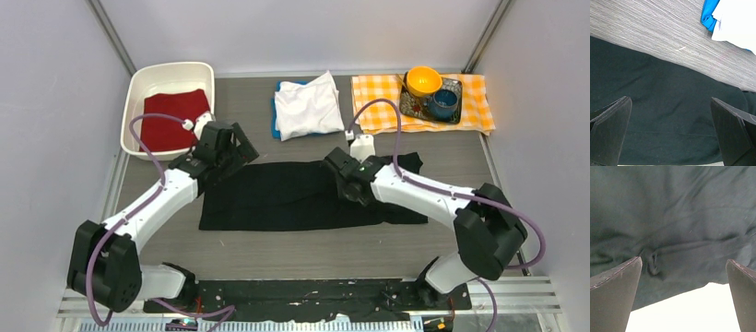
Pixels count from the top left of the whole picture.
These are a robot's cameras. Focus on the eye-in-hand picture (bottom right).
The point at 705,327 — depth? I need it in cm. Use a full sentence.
Relative to the camera, the point at 705,327 sits at a depth of 26.2 centimetres.
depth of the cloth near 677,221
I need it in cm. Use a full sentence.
The range from the camera to the cloth near 677,221 is 19.4 centimetres.
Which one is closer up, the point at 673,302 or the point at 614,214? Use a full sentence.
In the comparison between the point at 673,302 and the point at 614,214, the closer to the camera is the point at 614,214.
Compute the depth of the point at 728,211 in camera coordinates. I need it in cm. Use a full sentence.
The z-distance from the camera to the point at 728,211 is 20.6 centimetres.
